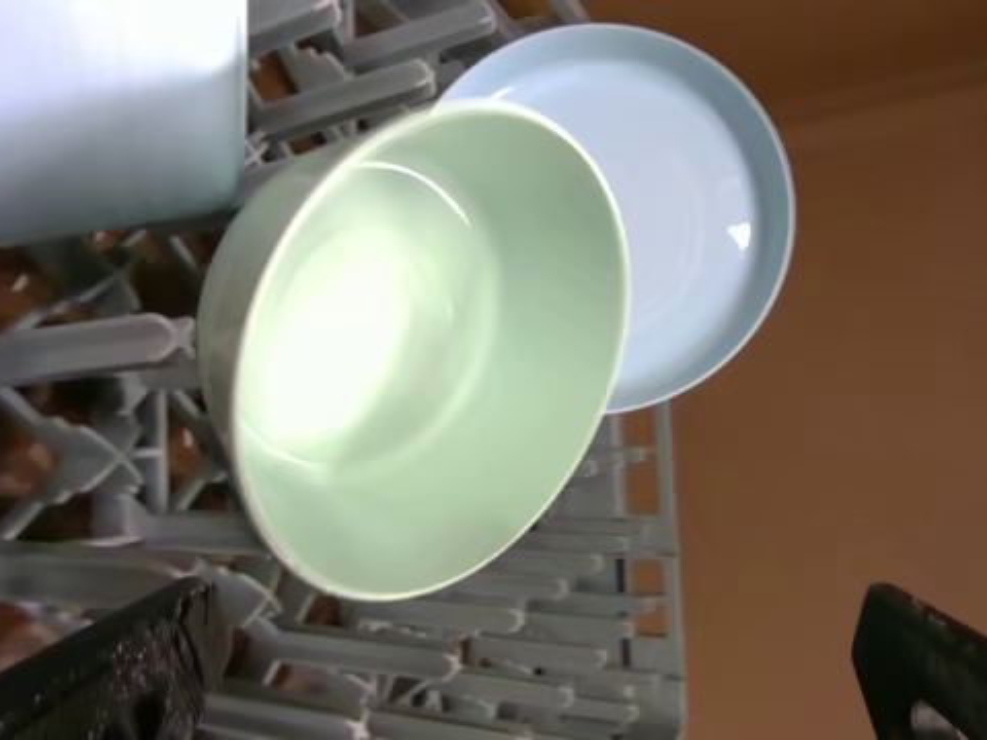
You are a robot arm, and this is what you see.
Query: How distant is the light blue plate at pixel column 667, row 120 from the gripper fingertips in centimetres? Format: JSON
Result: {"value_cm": 29.1}
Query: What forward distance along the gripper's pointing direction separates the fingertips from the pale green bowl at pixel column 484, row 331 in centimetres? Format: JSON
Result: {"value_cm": 13.1}
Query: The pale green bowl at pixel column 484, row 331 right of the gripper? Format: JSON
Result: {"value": false}
